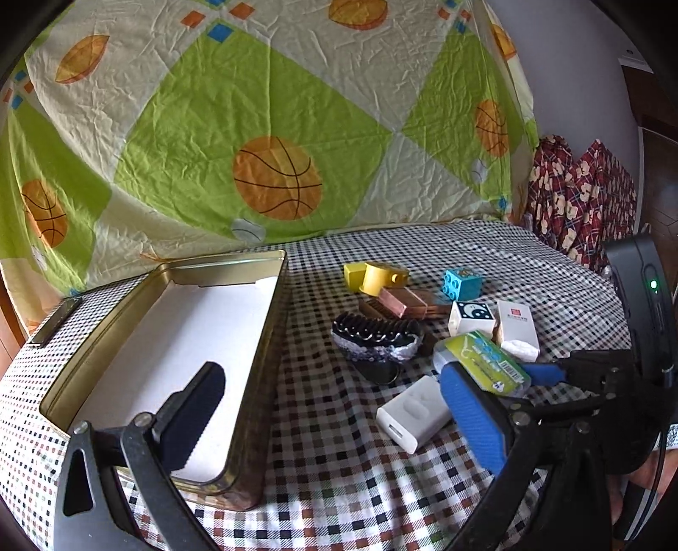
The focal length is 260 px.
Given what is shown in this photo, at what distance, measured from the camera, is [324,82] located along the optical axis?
1.139ft

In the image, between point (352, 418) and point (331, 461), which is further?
point (352, 418)

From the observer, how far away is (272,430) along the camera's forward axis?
16.0 centimetres

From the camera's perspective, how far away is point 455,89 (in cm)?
40.6

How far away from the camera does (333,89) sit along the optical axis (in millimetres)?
357

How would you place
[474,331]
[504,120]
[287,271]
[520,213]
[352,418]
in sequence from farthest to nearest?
[520,213] > [504,120] > [287,271] > [474,331] > [352,418]

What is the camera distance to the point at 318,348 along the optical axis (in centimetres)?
23.4

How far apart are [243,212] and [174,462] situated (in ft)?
1.399

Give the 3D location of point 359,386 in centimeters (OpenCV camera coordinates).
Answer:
(2.2, 7.5, 19.0)

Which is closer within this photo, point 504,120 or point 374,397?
point 374,397

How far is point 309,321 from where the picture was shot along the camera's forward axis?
0.896 feet

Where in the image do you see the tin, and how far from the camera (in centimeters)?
[262, 339], 17.5 centimeters

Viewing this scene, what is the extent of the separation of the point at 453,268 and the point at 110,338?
469 millimetres

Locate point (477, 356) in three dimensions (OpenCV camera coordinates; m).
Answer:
(0.114, 0.052, 0.174)

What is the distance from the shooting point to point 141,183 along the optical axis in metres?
0.333

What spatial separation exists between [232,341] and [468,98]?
0.679m

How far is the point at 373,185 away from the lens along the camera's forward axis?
47.0cm

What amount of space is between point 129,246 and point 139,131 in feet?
0.714
